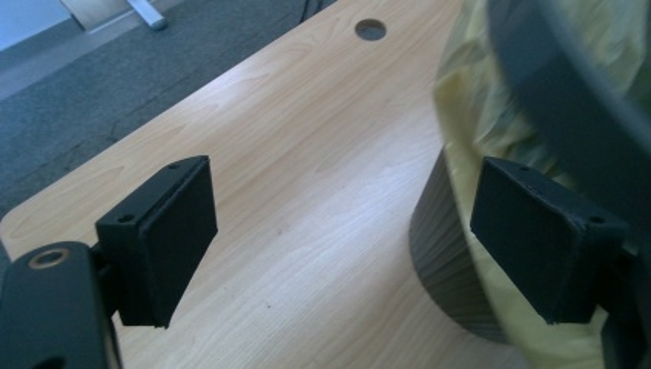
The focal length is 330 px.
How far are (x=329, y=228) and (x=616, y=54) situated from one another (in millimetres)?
276

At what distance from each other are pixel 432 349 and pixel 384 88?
32.5cm

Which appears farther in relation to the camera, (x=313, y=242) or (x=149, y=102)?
(x=149, y=102)

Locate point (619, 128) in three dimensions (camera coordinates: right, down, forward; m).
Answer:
(0.081, -0.015, 0.091)

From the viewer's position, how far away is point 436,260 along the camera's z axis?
0.276 m

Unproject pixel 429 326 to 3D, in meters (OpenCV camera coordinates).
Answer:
(0.105, 0.142, 0.330)

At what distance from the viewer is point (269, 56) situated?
0.489 metres

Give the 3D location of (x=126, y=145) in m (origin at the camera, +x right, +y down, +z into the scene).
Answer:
(-0.255, -0.050, 0.427)

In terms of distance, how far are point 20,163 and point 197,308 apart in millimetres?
1227

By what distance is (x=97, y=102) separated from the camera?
1.244 meters

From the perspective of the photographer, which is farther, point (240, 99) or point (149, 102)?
point (149, 102)

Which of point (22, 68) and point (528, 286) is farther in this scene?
point (22, 68)

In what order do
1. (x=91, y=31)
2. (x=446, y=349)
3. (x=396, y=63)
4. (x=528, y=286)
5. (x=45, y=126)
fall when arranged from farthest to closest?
(x=91, y=31), (x=45, y=126), (x=396, y=63), (x=446, y=349), (x=528, y=286)

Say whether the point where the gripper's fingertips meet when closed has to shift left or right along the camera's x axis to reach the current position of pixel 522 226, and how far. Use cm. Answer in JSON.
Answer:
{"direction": "right", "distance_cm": 3.9}

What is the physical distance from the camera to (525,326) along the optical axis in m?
0.126

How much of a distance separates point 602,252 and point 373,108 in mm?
397

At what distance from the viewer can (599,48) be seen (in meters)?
0.189

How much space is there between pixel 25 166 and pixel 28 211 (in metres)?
1.004

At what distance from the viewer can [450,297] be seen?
290mm

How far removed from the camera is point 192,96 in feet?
1.507

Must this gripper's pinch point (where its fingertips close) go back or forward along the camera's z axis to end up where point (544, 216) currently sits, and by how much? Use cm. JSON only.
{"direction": "back", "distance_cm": 3.8}

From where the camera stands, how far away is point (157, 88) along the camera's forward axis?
1.266 metres

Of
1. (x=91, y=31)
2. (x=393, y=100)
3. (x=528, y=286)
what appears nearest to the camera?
(x=528, y=286)

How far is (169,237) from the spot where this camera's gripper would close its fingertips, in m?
0.059

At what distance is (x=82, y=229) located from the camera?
379 millimetres

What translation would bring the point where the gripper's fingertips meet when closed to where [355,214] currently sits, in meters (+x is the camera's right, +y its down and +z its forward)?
(0.026, 0.028, 0.269)

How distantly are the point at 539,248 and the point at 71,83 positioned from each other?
1.640 meters
